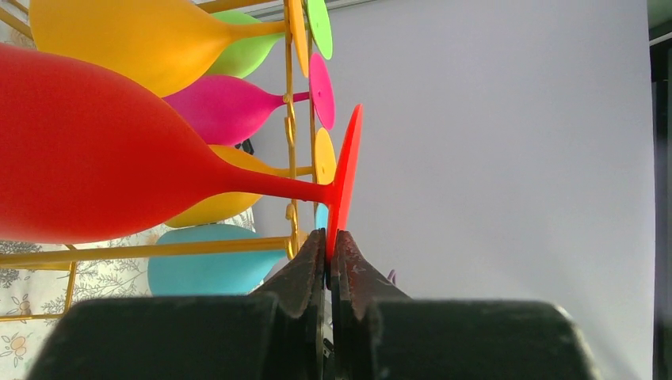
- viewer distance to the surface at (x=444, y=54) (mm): 792
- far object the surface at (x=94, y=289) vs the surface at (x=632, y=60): surface at (x=632, y=60)
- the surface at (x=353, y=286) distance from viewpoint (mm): 82
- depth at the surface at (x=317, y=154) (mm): 307
